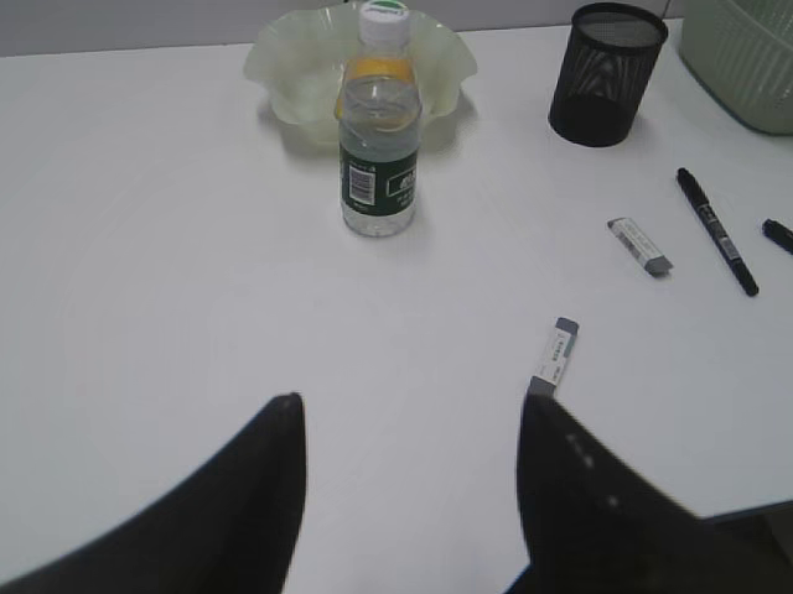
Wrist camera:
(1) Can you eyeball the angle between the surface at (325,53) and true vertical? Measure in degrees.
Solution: 32
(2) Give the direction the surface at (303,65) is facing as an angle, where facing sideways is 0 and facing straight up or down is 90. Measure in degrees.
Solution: 31
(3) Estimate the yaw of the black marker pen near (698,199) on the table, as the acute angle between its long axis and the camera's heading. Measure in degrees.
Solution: 7
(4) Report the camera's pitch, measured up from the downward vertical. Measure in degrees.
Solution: 39
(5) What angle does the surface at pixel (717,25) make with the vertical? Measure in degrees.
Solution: 5
